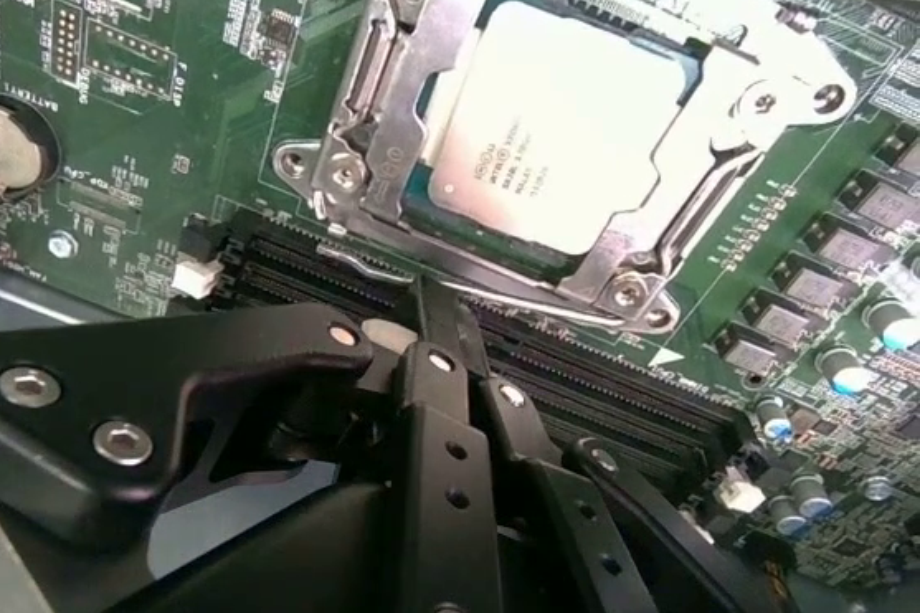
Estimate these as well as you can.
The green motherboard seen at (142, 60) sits 14.4 cm from the camera.
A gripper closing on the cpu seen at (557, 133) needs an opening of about 4.3 cm.
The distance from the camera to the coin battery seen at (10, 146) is 15.4 cm.
